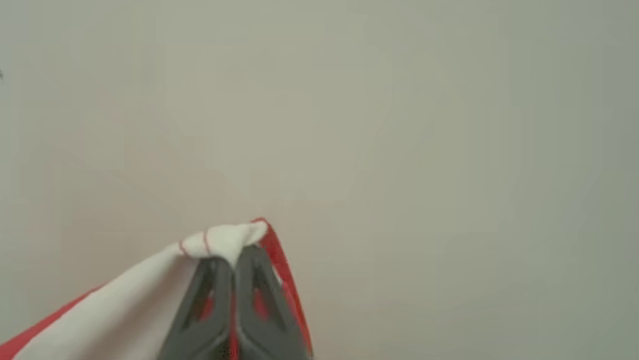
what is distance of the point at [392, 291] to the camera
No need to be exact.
About 11in

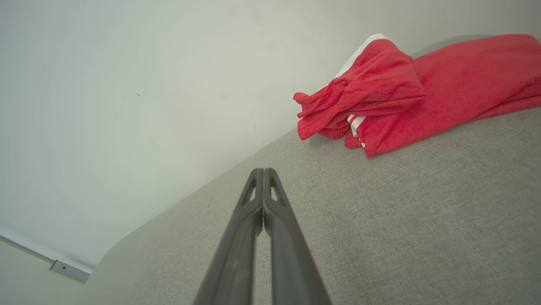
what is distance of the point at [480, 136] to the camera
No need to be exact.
About 8in

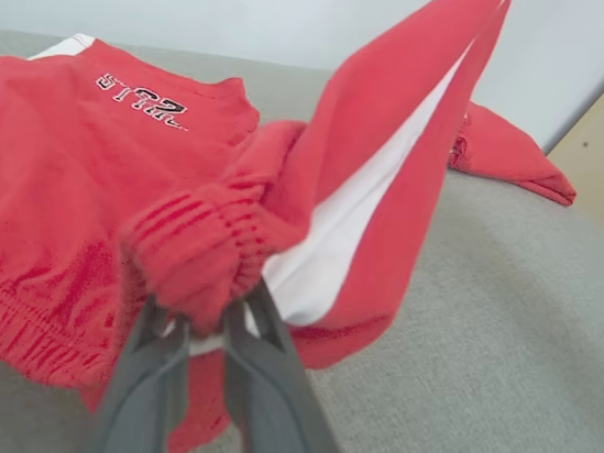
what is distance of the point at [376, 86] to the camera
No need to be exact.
About 5in

